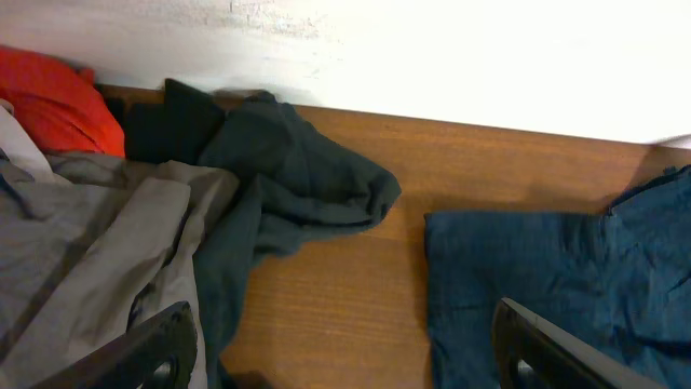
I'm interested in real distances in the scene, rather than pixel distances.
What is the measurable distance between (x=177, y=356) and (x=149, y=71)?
377 millimetres

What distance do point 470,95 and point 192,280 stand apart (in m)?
0.321

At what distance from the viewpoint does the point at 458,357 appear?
344 mm

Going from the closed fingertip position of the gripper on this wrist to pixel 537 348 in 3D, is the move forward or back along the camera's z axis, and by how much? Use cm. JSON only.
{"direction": "back", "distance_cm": 2.1}

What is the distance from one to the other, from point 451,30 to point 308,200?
18.9cm

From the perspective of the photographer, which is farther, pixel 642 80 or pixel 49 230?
pixel 642 80

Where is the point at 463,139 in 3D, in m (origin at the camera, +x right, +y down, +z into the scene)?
(0.140, -0.066, 0.419)

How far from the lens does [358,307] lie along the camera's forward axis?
1.162 ft

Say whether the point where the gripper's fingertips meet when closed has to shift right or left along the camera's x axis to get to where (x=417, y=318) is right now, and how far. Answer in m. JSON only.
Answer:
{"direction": "right", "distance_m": 0.073}

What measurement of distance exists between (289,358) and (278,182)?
0.170 m

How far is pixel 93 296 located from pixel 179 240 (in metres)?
0.076

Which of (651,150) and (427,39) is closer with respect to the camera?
(427,39)

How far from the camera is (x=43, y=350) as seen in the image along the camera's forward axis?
254 millimetres

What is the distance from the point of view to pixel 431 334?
35.2 centimetres

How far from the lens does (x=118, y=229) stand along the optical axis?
28.4 cm

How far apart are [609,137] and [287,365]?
460mm

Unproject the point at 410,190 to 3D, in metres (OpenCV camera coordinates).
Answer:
(0.072, -0.005, 0.395)

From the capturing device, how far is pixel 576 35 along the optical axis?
283 millimetres

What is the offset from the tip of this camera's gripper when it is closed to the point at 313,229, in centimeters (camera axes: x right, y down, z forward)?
(-2.9, -0.2, 22.6)

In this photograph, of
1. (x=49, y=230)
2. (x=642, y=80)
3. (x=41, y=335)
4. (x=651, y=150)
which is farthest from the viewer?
(x=651, y=150)

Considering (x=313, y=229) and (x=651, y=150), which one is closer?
(x=313, y=229)

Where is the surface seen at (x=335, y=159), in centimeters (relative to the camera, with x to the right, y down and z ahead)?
(-1.3, -3.9, 38.5)

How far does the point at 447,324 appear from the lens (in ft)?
1.163

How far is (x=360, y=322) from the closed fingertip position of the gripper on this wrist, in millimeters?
272

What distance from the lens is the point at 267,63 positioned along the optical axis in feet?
1.138

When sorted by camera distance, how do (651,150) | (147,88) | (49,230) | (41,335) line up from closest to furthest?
1. (41,335)
2. (49,230)
3. (147,88)
4. (651,150)

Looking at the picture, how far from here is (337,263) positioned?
36.5 centimetres
